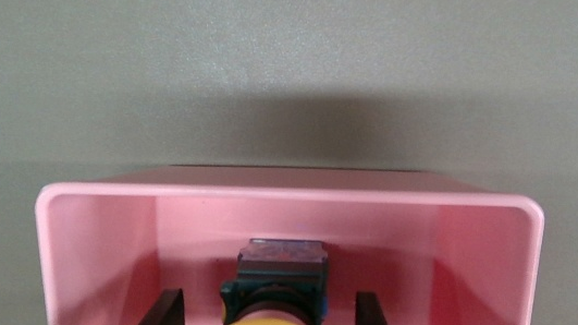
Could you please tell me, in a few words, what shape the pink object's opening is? A rectangle with rounded corners
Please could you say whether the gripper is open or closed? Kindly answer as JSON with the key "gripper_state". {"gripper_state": "open"}
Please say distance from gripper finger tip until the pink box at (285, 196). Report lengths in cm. 6.6
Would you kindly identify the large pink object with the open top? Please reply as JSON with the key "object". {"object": "open box or bin"}
